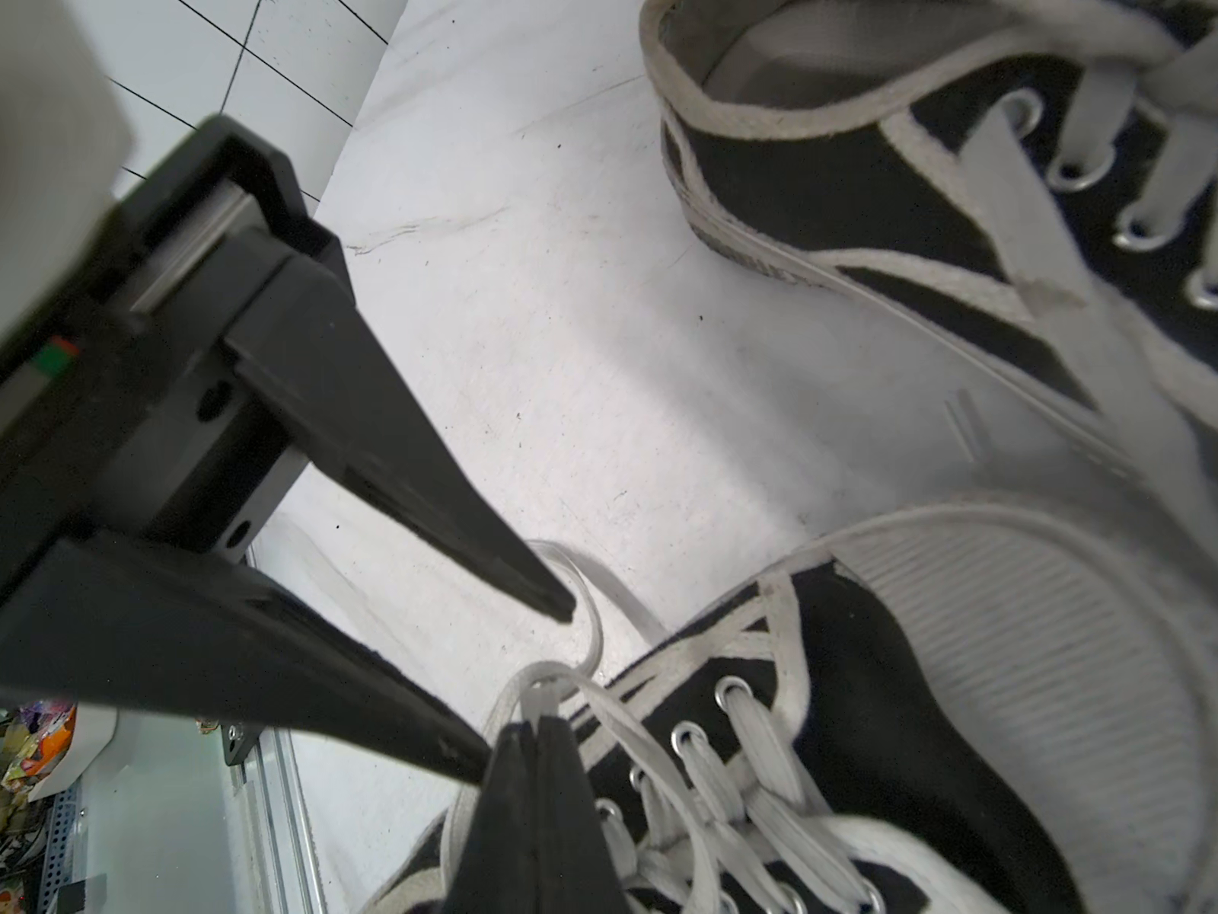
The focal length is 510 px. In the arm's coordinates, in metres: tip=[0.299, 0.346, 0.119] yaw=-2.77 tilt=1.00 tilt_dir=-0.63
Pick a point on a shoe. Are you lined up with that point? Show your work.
Shoe: pixel (967, 715)
Where the gripper would land, going straight down: (670, 719)
Error right in the picture ≈ 0.062 m
Error up in the picture ≈ 0.005 m
Picture right, in the arm's axes = (cos(yaw), sin(yaw)) = (cos(-2.77), sin(-2.77)) = (-0.932, -0.363)
Picture up, in the arm's axes = (-sin(yaw), cos(yaw)) = (0.363, -0.932)
Move = error right · picture right + error up · picture up = 0.062 · (-0.932, -0.363) + 0.005 · (0.363, -0.932) = (-0.056, -0.027) m
Target = tip + move = (0.299, 0.346) + (-0.056, -0.027) = (0.243, 0.319) m
Length of the move = √((-0.056)² + (-0.027)²) = 0.062 m
Lined up (within 0.02 m)? 0.062 ≥ 0.02, so no
